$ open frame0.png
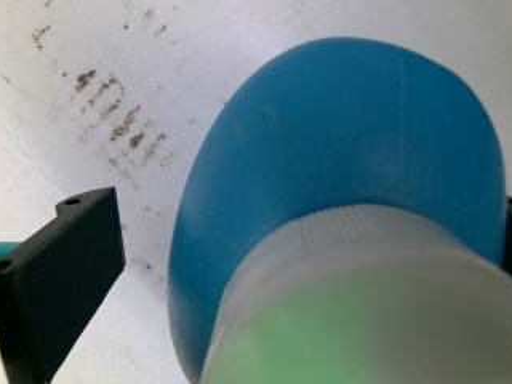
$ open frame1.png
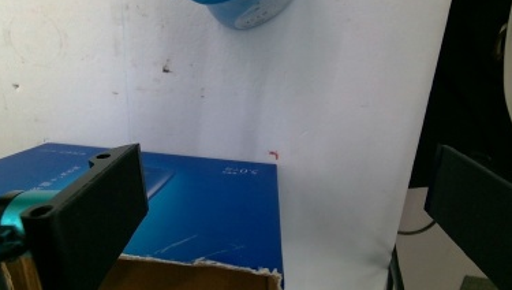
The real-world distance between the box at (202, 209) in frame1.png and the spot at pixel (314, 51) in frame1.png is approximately 179 millimetres.
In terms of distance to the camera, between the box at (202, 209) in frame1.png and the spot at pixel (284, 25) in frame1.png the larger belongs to the spot at pixel (284, 25) in frame1.png.
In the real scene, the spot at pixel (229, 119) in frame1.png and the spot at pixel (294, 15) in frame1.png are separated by 115 millimetres, point to point.
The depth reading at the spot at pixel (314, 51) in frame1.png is 279 millimetres.
